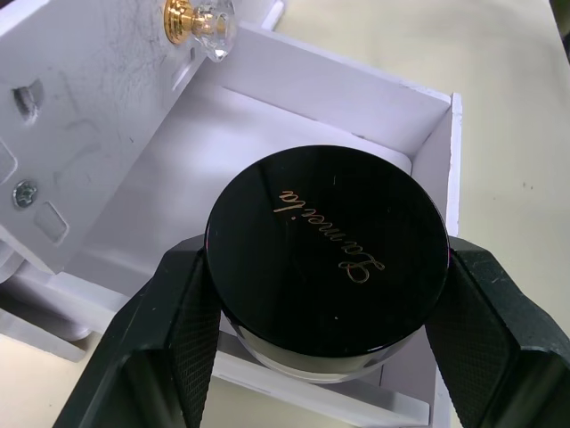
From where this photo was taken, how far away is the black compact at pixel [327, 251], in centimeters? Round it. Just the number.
7
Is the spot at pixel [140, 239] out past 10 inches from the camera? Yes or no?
no
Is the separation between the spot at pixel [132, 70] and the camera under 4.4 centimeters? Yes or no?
no
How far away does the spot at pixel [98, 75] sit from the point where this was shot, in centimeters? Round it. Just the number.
8
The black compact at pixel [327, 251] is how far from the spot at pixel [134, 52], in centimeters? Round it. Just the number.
7
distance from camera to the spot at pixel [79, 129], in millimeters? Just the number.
75
